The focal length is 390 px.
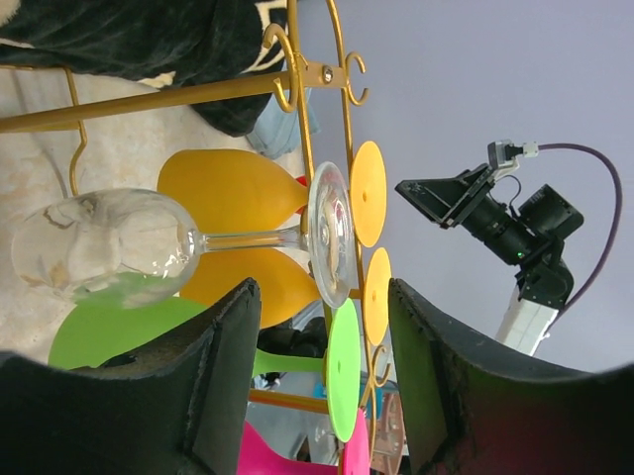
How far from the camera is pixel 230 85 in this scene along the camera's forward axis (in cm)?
22.9

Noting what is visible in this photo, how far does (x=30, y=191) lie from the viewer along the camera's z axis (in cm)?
37.8

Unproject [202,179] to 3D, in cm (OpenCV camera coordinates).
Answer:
(-9.2, -4.5, 29.8)

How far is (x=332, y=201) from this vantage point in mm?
184

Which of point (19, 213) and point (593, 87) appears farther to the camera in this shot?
point (593, 87)

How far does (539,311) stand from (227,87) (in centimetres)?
53.3

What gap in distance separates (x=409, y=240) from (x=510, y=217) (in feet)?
1.395

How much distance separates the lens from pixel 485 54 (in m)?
0.830

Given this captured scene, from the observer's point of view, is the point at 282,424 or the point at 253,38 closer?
the point at 253,38

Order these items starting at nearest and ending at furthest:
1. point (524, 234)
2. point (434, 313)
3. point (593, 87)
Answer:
point (434, 313) → point (524, 234) → point (593, 87)

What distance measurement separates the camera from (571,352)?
887 mm

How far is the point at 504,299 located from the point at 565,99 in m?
0.457

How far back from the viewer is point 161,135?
0.538m

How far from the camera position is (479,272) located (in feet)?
3.034

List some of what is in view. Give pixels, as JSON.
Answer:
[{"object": "clear wine glass", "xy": [119, 247]}, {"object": "wine glass rack", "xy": [149, 99]}]

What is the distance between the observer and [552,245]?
53.6 centimetres

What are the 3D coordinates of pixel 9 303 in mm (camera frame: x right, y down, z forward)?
(-296, 62, 362)

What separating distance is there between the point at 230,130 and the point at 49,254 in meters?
0.479
